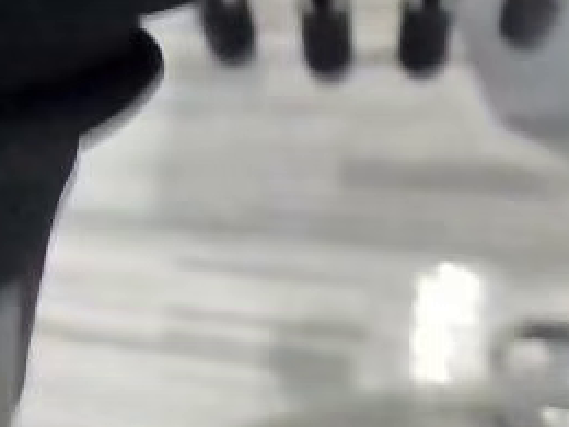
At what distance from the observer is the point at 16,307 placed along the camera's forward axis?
0.073 metres

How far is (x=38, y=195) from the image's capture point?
62mm

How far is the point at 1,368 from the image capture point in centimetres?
7.7

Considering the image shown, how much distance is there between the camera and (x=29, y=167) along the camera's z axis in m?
0.059

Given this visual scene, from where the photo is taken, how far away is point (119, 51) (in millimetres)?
57

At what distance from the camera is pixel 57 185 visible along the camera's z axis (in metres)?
0.064

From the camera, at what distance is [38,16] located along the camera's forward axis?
49 millimetres
